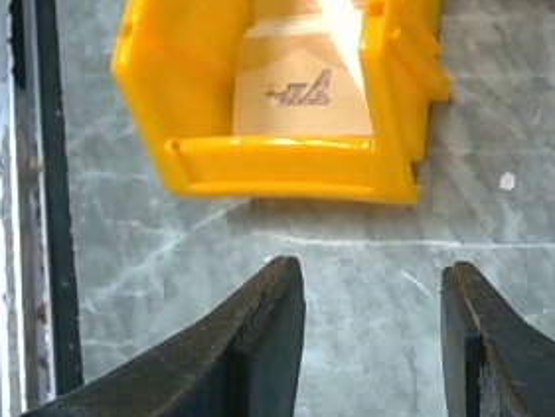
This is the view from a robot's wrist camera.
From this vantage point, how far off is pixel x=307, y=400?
About 33.1 cm.

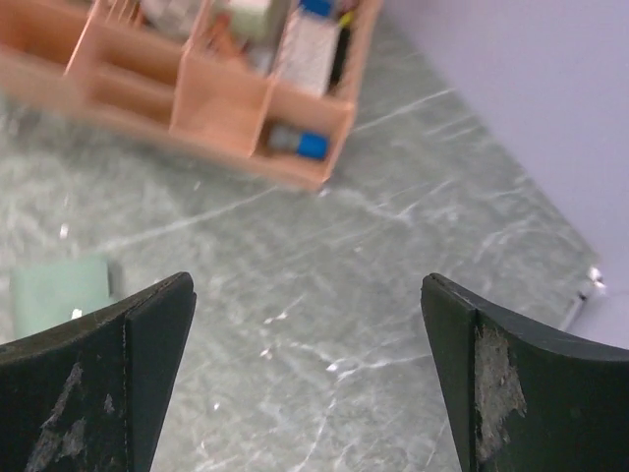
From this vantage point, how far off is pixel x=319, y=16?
About 46.4 cm.

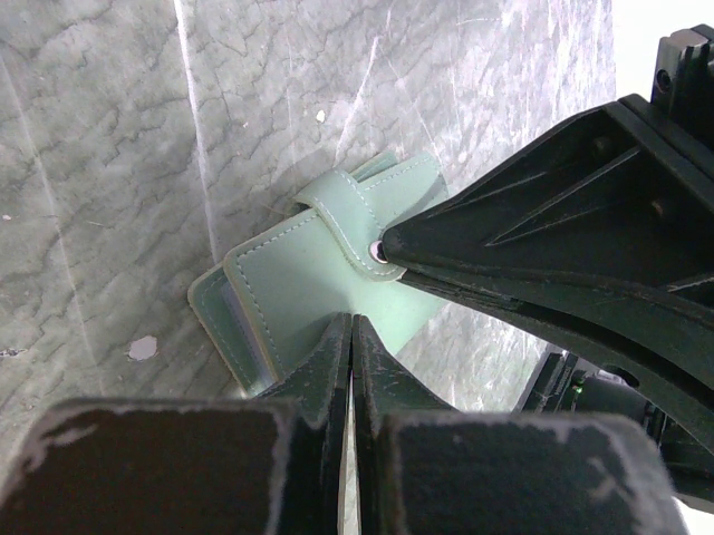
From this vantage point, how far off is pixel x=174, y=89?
About 12.0 cm.

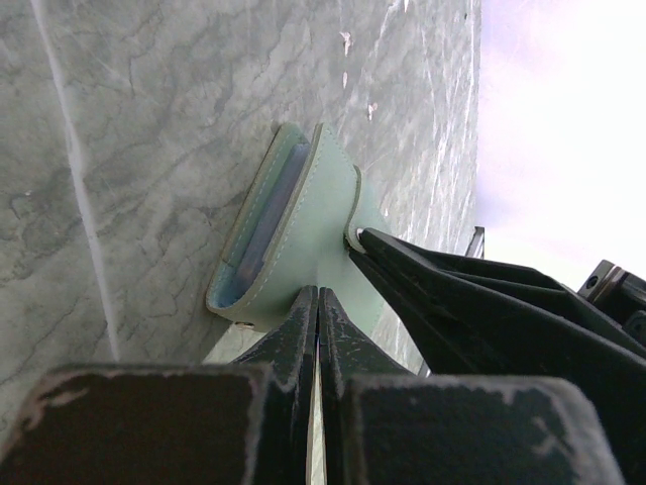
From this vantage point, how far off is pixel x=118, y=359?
About 10.6 cm.

